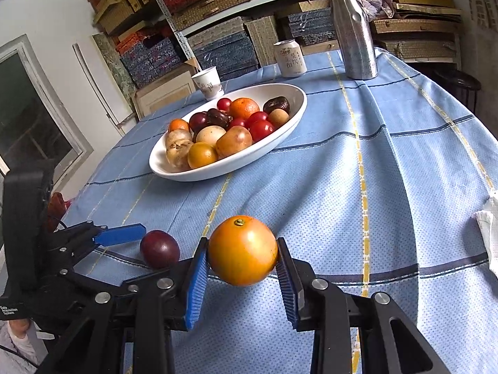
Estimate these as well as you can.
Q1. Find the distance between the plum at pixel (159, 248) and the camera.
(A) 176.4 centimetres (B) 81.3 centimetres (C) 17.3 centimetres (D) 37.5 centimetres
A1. (C) 17.3 centimetres

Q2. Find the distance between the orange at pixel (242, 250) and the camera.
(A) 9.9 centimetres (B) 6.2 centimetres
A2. (A) 9.9 centimetres

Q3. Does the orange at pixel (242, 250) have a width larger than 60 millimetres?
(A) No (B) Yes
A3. (A) No

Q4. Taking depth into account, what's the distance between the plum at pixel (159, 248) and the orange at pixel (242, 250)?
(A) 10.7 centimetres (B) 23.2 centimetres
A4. (A) 10.7 centimetres

